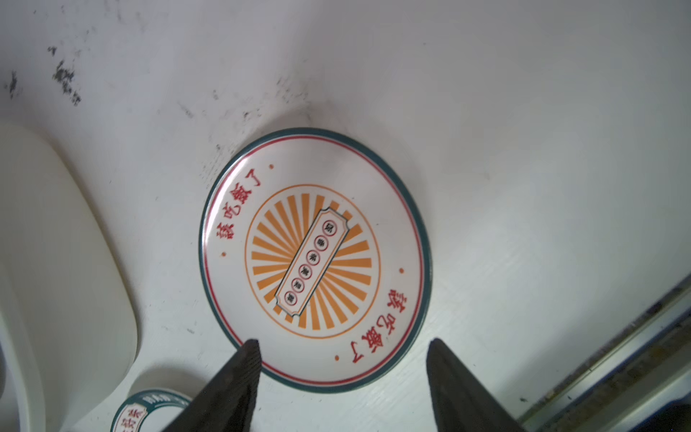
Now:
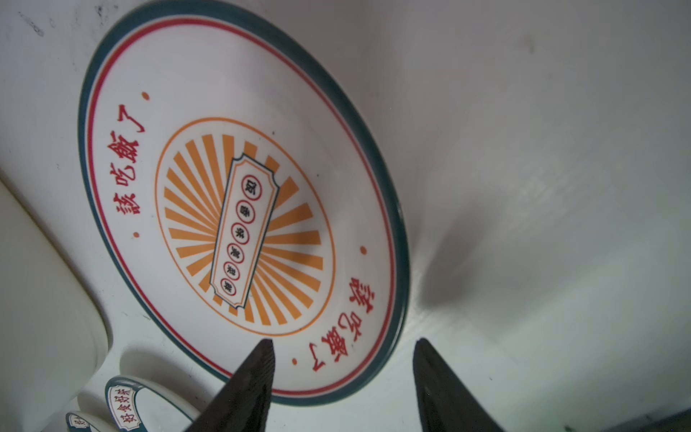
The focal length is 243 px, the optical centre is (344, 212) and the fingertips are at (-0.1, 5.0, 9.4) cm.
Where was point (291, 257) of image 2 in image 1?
[348, 275]
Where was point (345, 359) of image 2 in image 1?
[380, 350]
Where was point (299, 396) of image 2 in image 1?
[339, 384]
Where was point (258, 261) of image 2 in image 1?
[322, 278]
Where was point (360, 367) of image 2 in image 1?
[391, 354]
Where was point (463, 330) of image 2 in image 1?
[457, 329]
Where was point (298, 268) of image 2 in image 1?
[352, 283]
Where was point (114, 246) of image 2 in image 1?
[205, 261]
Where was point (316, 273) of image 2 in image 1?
[364, 287]
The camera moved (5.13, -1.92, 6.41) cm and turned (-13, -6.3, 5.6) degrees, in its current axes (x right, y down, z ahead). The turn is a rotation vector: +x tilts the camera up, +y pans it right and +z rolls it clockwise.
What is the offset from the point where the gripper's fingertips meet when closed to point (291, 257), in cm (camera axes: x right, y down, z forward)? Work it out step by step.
Same point in image 1: (348, 275)
Lens distortion: small
With the camera's turn undone = (348, 275) rotated by (13, 6.3, -5.6) degrees = (378, 217)
Disparity in x = 378 − 291 = 87 px
Pixels from centre = 378 − 344 = 34 px
Depth = (focal length × move right − pixels from centre × move ahead) ÷ disparity = (243 × 5.13 − 34 × 6.41) ÷ 87 = (1246.59 − 217.94) ÷ 87 = 1028.65 ÷ 87 = 11.8 cm
Right of the camera ≈ -2.6 cm
Down from the camera ≈ 2.0 cm
Offset = (right, down, depth) − fingertips = (-2.6, 2.0, 11.8) − (-0.1, 5.0, 9.4) = (-2.5, -3.0, 2.4) cm
Between the fingers? no
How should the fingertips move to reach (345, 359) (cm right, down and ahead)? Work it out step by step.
Same point in image 1: (380, 350)
Lens distortion: small
With the camera's turn undone = (380, 350) rotated by (13, 6.3, -5.6) degrees = (413, 282)
Disparity in y = 282 − 359 = -77 px
Pixels from centre = 282 − 212 = 70 px
Depth = (focal length × move down − pixels from centre × move ahead) ÷ disparity = (243 × (-1.92) − 70 × 6.41) ÷ (-77) = (-466.56 − 448.7) ÷ (-77) = -915.26 ÷ (-77) = 11.9 cm
Right of the camera ≈ 0.1 cm
Down from the camera ≈ 6.8 cm
Offset = (right, down, depth) − fingertips = (0.1, 6.8, 11.9) − (-0.1, 5.0, 9.4) = (0.2, 1.8, 2.5) cm
Between the fingers? no
